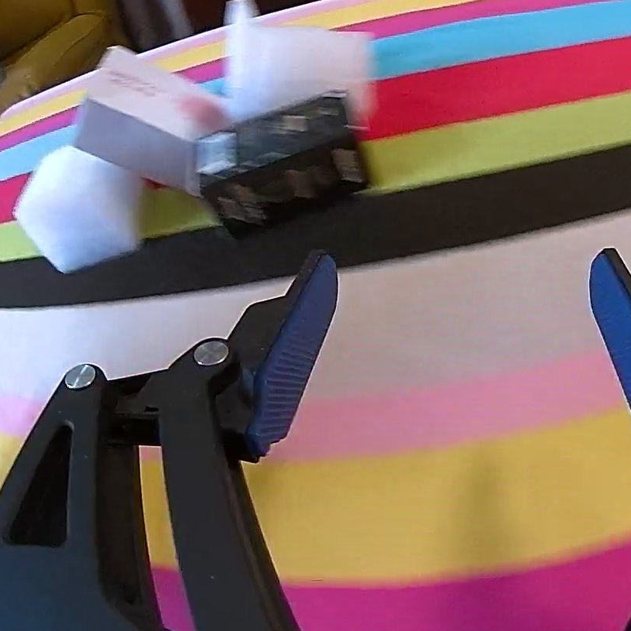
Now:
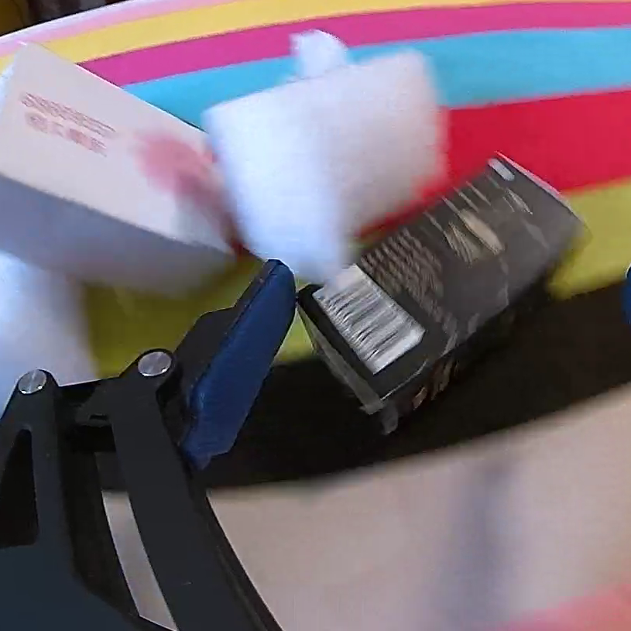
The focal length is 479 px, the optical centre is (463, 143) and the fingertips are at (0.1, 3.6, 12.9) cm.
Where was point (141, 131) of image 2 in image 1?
[185, 94]
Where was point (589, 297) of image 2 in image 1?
[496, 175]
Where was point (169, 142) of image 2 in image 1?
[203, 101]
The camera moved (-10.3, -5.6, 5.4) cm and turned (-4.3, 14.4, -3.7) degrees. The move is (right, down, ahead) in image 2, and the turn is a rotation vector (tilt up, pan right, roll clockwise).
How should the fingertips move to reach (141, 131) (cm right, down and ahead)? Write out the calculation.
Same point in image 1: (185, 94)
Lens distortion: too large to triangulate
Depth by eye ≈ 14.0 cm
Right of the camera ≈ -11.3 cm
Down from the camera ≈ -0.4 cm
Offset = (right, down, depth) − fingertips = (-11.3, -0.4, 14.0) − (0.1, 3.6, 12.9) = (-11.4, -4.0, 1.1) cm
Between the fingers? no
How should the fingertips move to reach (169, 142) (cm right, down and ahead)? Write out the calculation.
Same point in image 1: (203, 101)
Lens distortion: too large to triangulate
Depth by eye ≈ 15.0 cm
Right of the camera ≈ -10.7 cm
Down from the camera ≈ 0.0 cm
Offset = (right, down, depth) − fingertips = (-10.7, 0.0, 15.0) − (0.1, 3.6, 12.9) = (-10.8, -3.6, 2.1) cm
Between the fingers? no
